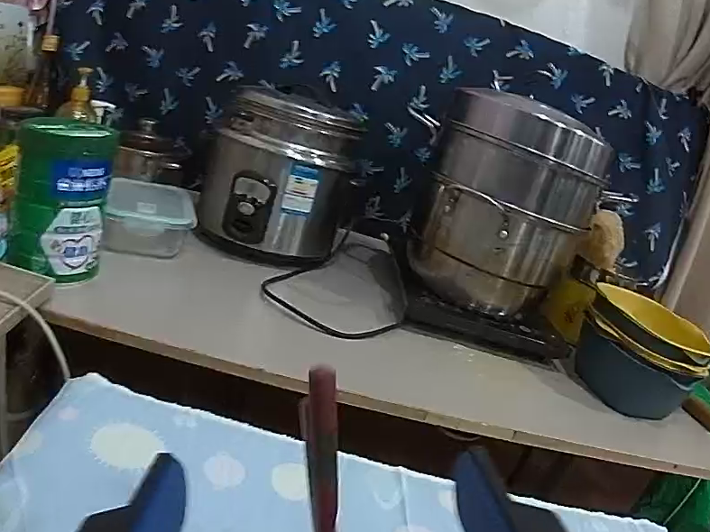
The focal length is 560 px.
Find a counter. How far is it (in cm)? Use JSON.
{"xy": [225, 315], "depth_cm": 68.4}
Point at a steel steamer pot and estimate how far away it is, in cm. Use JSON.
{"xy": [506, 197], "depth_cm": 73.6}
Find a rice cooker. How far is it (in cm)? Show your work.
Pixel: (276, 178)
Edges: (259, 261), (303, 100)
Apparent size = √((303 - 259)² + (261 - 100)²) = 167 px
True size ≈ 25.8 cm
Depth = focal length · true size / apparent size = 560 · 25.8 / 167 = 86.5 cm
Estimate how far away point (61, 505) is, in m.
0.350
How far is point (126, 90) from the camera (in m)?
1.061
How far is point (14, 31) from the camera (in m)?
0.880
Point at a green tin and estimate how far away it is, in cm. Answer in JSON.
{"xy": [64, 205], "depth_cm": 58.2}
